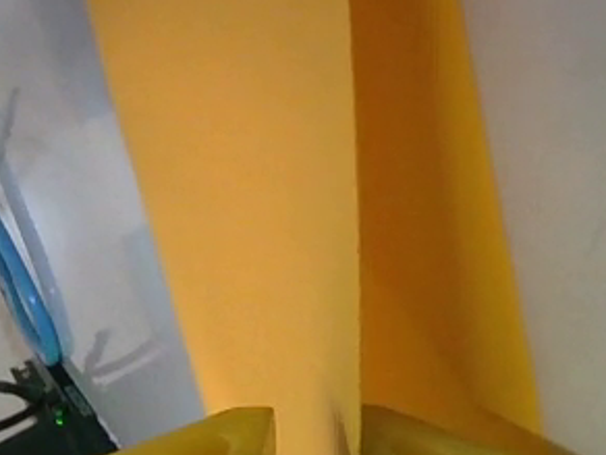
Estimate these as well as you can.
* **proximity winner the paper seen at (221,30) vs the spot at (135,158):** The paper seen at (221,30).
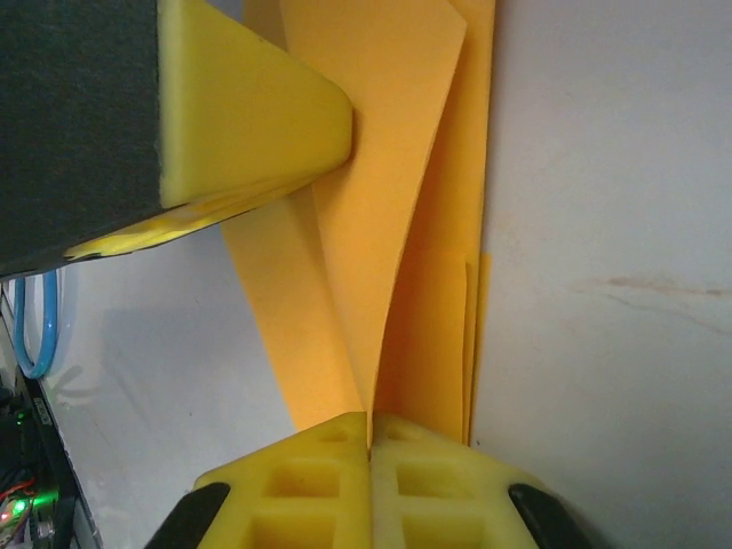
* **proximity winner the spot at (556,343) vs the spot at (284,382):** The spot at (556,343).
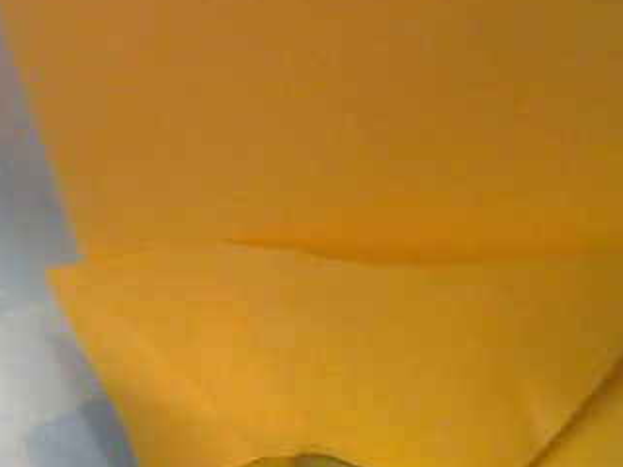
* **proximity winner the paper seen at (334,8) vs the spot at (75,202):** The paper seen at (334,8).
